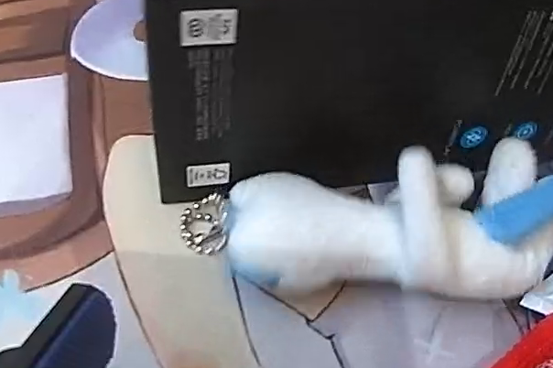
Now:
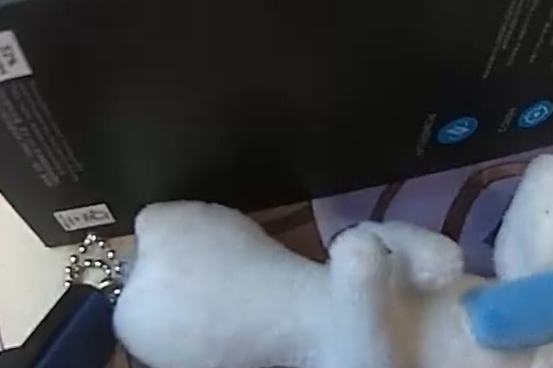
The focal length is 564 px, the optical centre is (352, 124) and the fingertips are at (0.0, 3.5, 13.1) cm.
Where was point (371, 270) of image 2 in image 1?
[431, 177]
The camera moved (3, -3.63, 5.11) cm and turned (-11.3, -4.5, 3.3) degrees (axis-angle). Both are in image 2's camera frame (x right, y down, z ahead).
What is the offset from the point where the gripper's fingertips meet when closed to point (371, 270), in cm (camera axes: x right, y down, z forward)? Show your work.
Match in image 1: (431, 177)
Lens distortion: small
With the camera's turn undone = (431, 177) rotated by (11.3, 4.5, -3.3) degrees = (477, 59)
Parallax in y = 59 - 270 = -211 px
Pixels from centre = 59 - 124 = -65 px
Depth = (focal length * move down - pixels from centre * move ahead) / parallax = (564 * (-3.63) - (-65) * 5.11) / (-211) = (-2047.32 - (-332.15)) / (-211) = -1715.17 / (-211) = 8.1 cm
Right of the camera = (x - centre x) * depth / focal length = (371 - 352) * 8.1 / 564 = 0.3 cm
Down from the camera = (y - centre y) * depth / focal length = (270 - 124) * 8.1 / 564 = 2.1 cm
From the fingertips = (right, down, depth) - fingertips = (0.3, 2.1, 8.1) - (0.0, 3.5, 13.1) = (0.3, -1.4, -5.0) cm
If I closed now, would that point be between the fingertips? no
